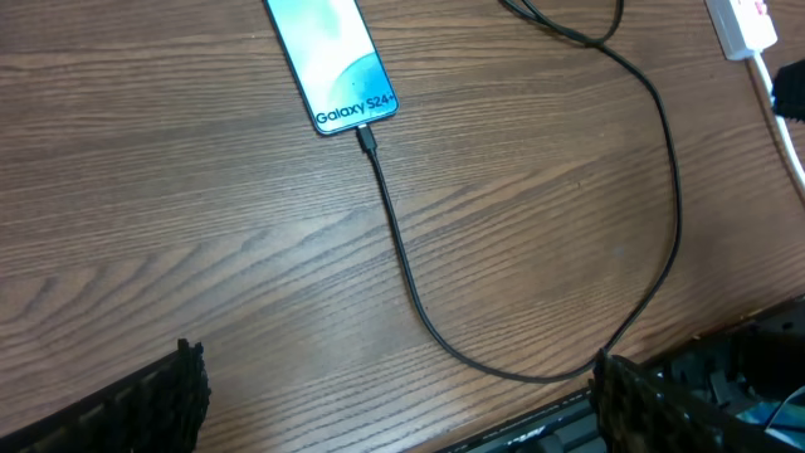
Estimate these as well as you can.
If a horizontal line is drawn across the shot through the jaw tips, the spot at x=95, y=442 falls below it.
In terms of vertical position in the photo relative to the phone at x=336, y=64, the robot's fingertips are further down.
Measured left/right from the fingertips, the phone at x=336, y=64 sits 5.6 centimeters to the left.
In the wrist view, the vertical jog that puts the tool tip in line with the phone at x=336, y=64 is 4.4 centimeters up.
